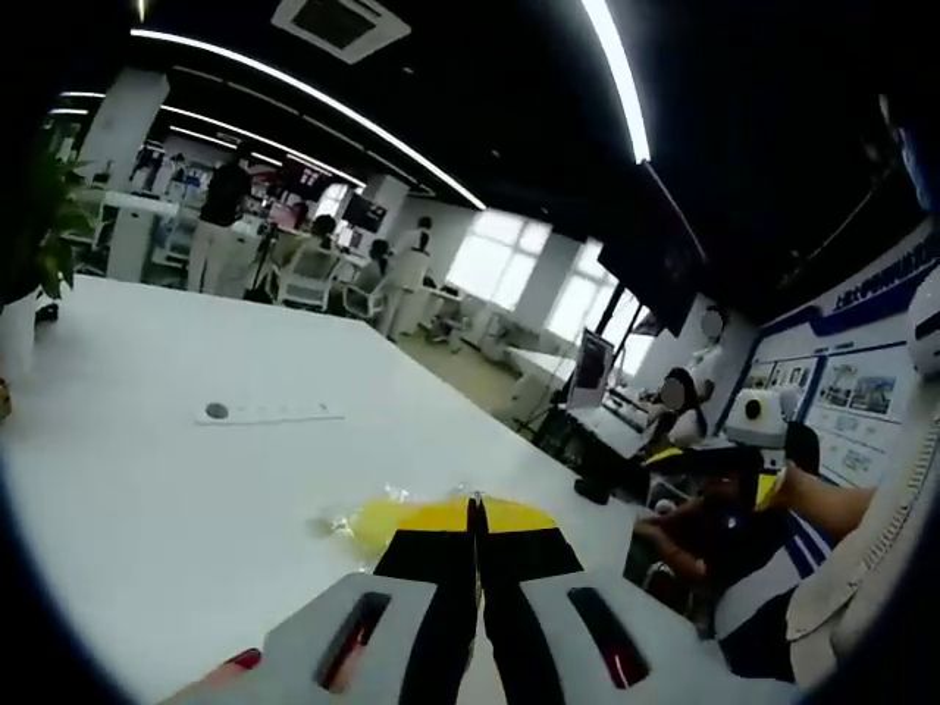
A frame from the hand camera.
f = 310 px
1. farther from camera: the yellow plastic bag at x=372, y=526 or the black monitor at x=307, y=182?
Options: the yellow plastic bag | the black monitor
the black monitor
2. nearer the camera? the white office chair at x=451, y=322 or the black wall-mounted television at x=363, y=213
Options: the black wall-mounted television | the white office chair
the black wall-mounted television
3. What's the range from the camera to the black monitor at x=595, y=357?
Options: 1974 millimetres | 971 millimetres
971 millimetres
